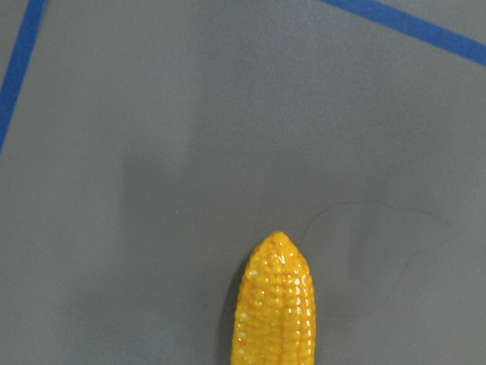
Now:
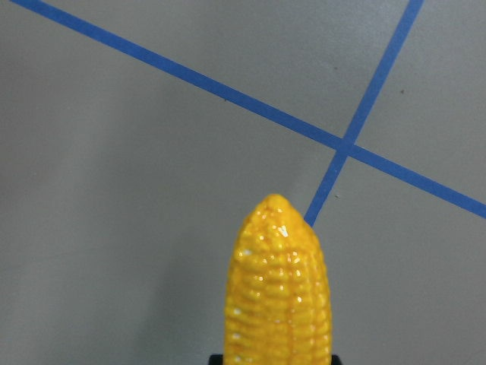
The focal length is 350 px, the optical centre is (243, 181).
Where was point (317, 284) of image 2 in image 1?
moved
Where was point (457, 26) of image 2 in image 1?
out of view
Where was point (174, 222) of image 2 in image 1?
out of view
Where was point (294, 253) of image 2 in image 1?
moved
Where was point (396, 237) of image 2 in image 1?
[171, 33]
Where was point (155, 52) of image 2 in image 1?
out of view
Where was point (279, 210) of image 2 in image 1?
moved
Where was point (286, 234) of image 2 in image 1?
moved
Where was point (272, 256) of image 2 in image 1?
moved
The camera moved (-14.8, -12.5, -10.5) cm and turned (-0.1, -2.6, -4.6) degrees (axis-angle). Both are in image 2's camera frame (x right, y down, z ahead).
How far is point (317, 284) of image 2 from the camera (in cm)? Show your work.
Same point in image 1: it moved, so can't triangulate
Depth ≈ 14.4 cm
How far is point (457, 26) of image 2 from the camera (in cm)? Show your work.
Same point in image 1: out of view, so can't triangulate
Depth ≈ 26.6 cm
